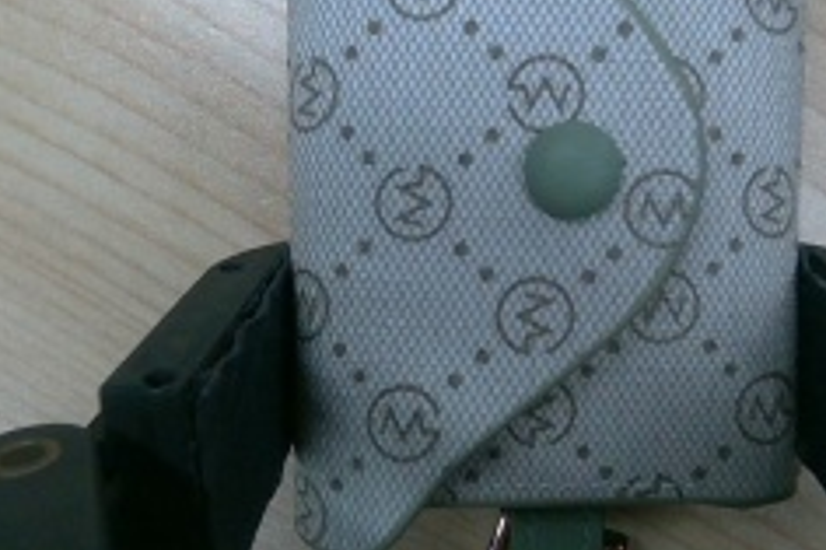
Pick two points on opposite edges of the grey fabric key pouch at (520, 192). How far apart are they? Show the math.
Actual size ≈ 5.3 cm
Edges: (295, 192), (796, 192)
Apparent size = 796 - 295 = 501 px
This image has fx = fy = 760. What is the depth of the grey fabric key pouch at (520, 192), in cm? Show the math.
Depth = focal length · actual size / apparent size = 760 · 5.3 / 501 = 8.0 cm
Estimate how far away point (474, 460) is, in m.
0.080
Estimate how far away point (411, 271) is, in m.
0.078
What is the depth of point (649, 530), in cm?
11.1
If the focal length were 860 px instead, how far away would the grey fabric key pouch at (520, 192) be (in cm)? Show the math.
Depth = focal length · actual size / apparent size = 860 · 5.3 / 501 = 9.1 cm
